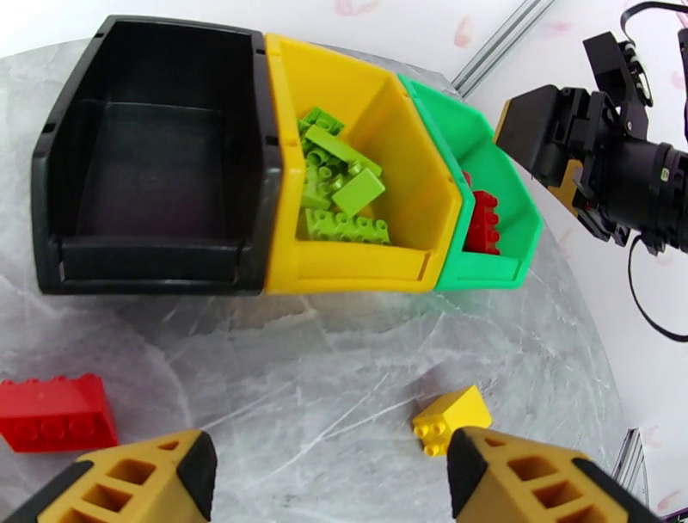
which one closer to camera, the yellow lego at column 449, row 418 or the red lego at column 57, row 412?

the red lego

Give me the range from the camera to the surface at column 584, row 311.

42.7 centimetres

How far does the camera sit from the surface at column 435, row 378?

24.6 centimetres

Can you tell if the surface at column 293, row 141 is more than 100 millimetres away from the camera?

yes

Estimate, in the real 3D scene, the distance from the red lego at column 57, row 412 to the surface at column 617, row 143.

31.3 centimetres

